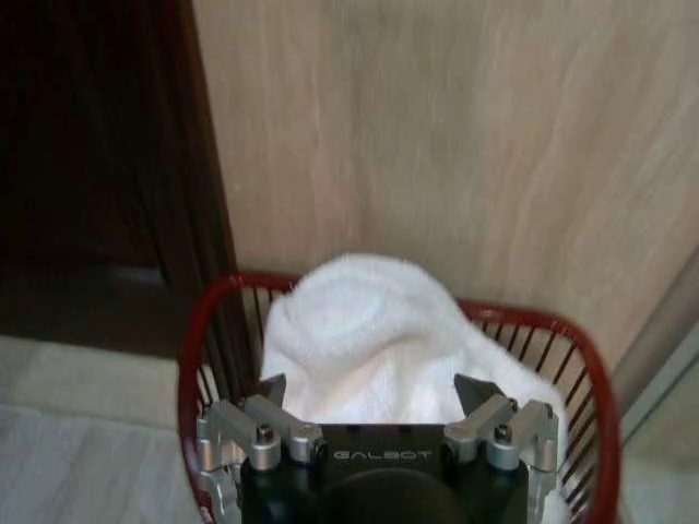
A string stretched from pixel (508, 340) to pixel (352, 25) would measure 27.8 cm.
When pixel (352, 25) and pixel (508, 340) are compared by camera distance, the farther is pixel (508, 340).
